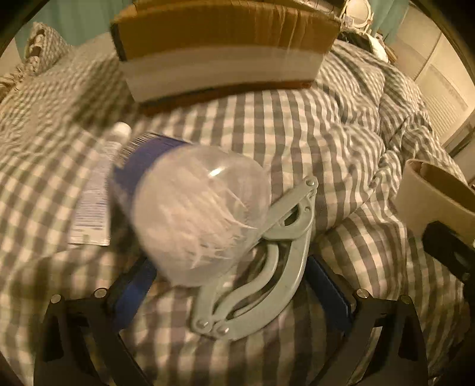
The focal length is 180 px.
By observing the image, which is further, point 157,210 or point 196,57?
point 196,57

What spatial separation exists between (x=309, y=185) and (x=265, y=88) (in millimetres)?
126

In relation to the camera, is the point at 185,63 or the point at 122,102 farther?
the point at 122,102

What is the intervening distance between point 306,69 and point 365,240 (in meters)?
0.186

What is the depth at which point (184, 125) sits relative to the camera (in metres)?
0.153

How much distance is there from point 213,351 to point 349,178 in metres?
0.163

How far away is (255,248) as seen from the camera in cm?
11.3

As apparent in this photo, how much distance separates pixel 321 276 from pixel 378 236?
0.242 ft

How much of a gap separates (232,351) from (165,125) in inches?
7.28

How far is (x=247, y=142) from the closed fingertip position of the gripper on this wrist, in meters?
0.088

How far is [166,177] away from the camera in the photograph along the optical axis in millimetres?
71

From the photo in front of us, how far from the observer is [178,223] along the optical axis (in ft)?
0.234

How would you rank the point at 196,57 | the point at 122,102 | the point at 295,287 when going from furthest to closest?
1. the point at 122,102
2. the point at 196,57
3. the point at 295,287

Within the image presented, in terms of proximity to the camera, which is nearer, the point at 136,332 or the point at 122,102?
the point at 136,332

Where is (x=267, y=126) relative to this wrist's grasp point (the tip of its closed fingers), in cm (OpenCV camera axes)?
(3.4, -10.4, 2.4)

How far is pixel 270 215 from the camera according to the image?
0.379 feet

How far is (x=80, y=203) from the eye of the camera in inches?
3.72

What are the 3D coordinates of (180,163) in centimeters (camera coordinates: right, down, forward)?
(-2.1, -1.6, 7.2)

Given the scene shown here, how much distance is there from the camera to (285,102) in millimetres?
167

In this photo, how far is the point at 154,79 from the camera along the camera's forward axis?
12.1 centimetres

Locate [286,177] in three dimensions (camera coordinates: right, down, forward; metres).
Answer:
(0.045, -0.021, 0.140)

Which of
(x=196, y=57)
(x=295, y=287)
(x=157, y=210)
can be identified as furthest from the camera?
(x=196, y=57)

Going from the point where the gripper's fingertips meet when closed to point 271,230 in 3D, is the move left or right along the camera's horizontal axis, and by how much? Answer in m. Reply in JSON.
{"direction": "right", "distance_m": 0.026}

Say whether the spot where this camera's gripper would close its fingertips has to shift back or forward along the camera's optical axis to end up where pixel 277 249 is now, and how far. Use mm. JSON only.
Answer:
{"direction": "back", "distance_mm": 22}

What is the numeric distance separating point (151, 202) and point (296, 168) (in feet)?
0.382

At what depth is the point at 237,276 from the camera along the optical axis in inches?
4.16

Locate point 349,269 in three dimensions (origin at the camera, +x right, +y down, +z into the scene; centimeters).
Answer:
(7.8, 4.3, 9.6)
